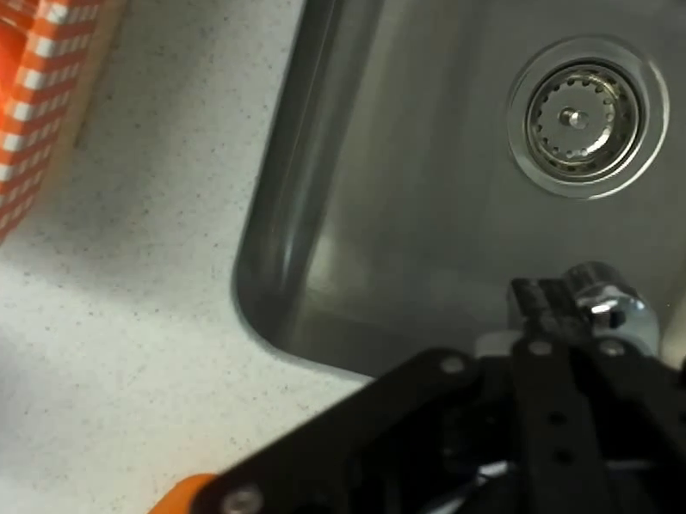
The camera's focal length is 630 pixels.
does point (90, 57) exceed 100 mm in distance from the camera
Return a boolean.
true

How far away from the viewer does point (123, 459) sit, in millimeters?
roughly 365 mm

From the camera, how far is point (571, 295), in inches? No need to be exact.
roughly 6 in

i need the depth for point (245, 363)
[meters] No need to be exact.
roughly 0.34 m

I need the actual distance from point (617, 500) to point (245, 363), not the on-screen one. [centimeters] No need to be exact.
roughly 28 cm

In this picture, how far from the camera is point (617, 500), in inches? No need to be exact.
roughly 3 in

